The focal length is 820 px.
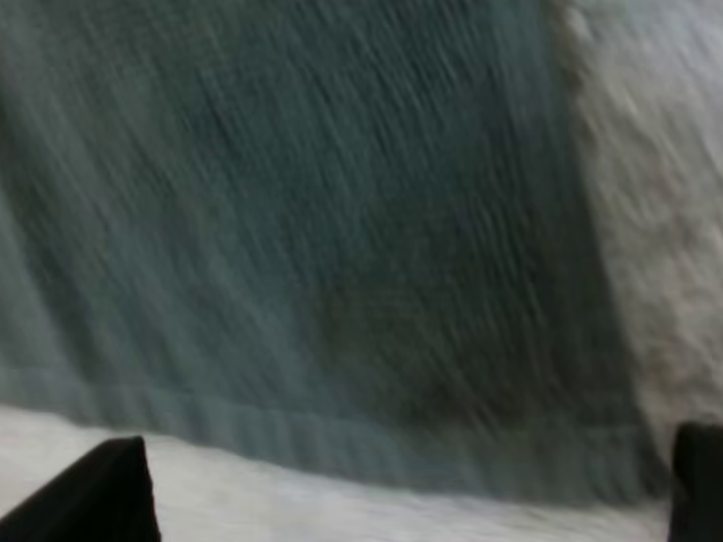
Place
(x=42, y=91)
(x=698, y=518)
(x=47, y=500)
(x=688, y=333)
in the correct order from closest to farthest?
1. (x=47, y=500)
2. (x=688, y=333)
3. (x=698, y=518)
4. (x=42, y=91)

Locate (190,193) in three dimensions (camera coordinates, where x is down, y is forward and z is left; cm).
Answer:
(-1.6, 17.3, 3.6)

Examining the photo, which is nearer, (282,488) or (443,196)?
(443,196)

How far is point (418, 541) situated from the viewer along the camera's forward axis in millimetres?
168

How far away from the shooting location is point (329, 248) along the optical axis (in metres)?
0.153

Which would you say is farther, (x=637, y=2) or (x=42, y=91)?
(x=42, y=91)

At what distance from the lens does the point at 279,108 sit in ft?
0.482

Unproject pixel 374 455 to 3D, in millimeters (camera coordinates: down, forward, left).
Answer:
(38, 167, -3)

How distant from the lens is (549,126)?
0.377 ft

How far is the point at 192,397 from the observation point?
0.671 feet

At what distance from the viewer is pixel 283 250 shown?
161 mm

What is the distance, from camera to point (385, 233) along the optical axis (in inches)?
5.61

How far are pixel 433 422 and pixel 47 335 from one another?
139 millimetres

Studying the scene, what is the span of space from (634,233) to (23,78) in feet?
0.492

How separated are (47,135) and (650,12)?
0.489ft

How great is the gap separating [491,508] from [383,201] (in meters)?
0.060

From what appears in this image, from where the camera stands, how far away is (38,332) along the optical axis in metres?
0.247

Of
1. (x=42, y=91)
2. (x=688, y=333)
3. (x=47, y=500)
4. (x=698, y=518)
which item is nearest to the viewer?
(x=47, y=500)

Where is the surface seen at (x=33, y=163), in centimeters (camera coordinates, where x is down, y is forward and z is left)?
(-2.7, 21.0, 8.3)

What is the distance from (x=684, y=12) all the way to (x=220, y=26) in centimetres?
8.2

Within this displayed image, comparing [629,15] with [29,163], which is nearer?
[629,15]

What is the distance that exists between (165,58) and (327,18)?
4.4cm

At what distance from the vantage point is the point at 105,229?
200mm
